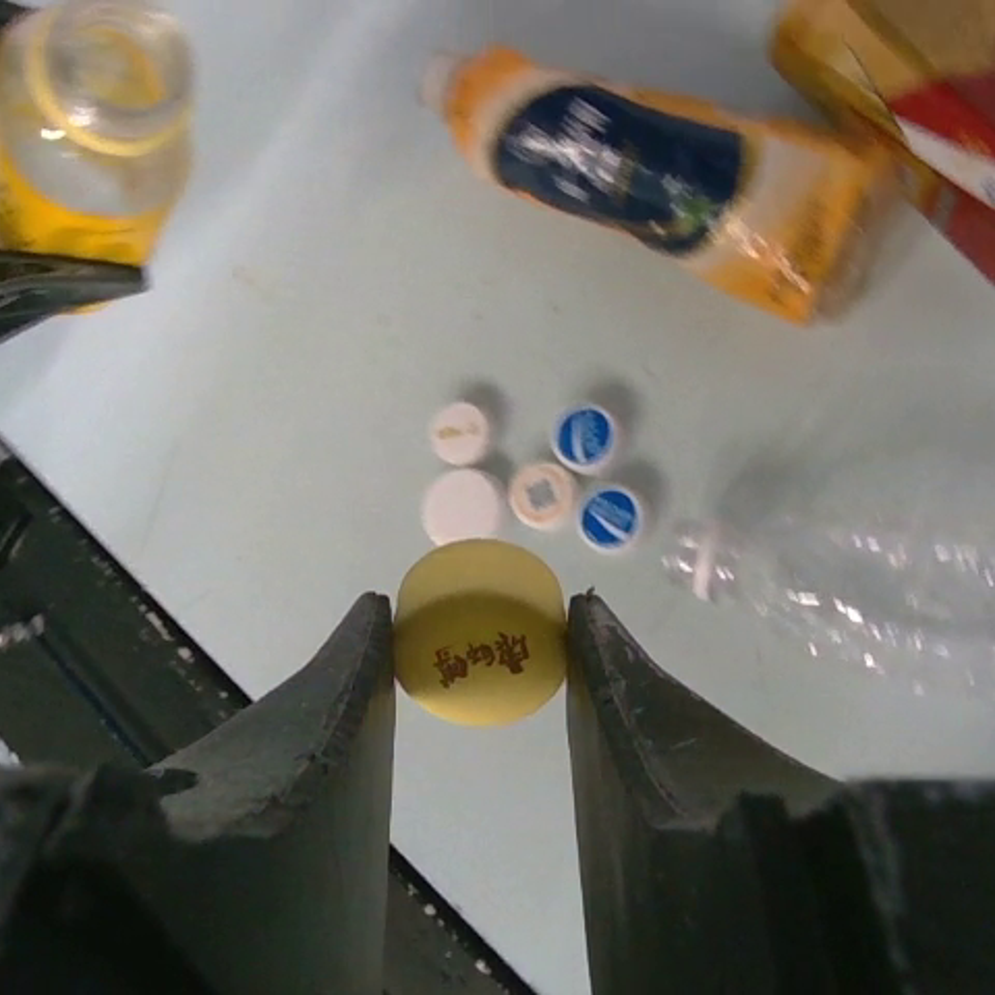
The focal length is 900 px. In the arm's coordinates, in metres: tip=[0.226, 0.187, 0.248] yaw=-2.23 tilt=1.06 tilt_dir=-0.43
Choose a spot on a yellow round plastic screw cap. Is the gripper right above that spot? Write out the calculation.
Yellow round plastic screw cap: at (481, 660)
Going straight down, the gripper lands at: (483, 605)
Error right in the image ≈ 0.005 m
Error up in the image ≈ -0.009 m
Image right, in the arm's axes = (cos(yaw), sin(yaw)) = (cos(-2.23), sin(-2.23)) = (-0.612, -0.790)
Image up, in the arm's axes = (-sin(yaw), cos(yaw)) = (0.790, -0.612)
Move = error right × image right + error up × image up = 0.005 × (-0.612, -0.790) + (-0.009) × (0.790, -0.612) = (-0.010, 0.002) m
Goal = tip + move = (0.226, 0.187) + (-0.010, 0.002) = (0.216, 0.189) m
Distance to move = √((-0.010)² + 0.002²) = 0.010 m
Lined up (within 0.02 m)? 0.010 < 0.02, so yes
